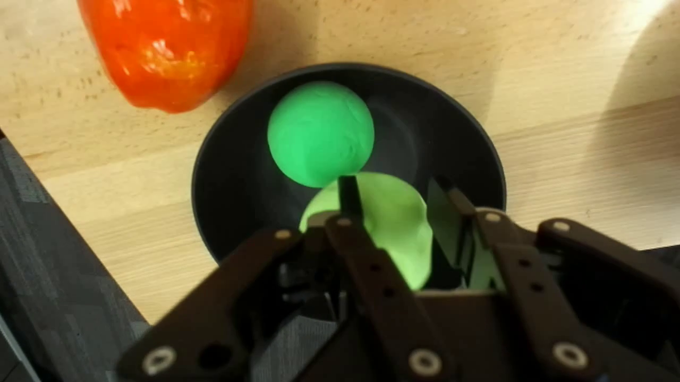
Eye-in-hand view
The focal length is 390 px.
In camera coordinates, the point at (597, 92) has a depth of 9.1 inches.
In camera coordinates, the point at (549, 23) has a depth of 8.5 inches.
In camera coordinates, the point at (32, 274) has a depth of 53.7 inches.
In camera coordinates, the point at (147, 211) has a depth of 11.7 inches.
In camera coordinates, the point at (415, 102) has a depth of 8.7 inches.
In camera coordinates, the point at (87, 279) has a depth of 53.4 inches.
